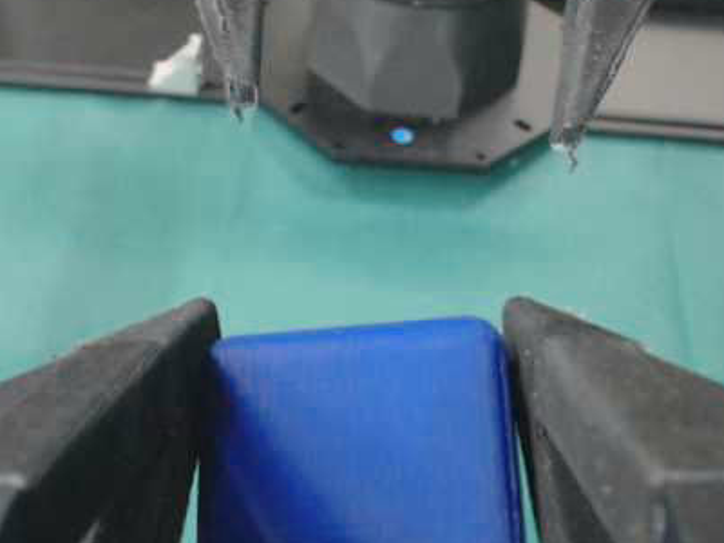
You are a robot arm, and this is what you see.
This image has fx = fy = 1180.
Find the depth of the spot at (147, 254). Around 58 cm.
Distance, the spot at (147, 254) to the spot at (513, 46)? Around 22 cm.
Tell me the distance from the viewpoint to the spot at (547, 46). Around 66 cm.
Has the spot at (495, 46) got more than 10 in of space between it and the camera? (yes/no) Yes.
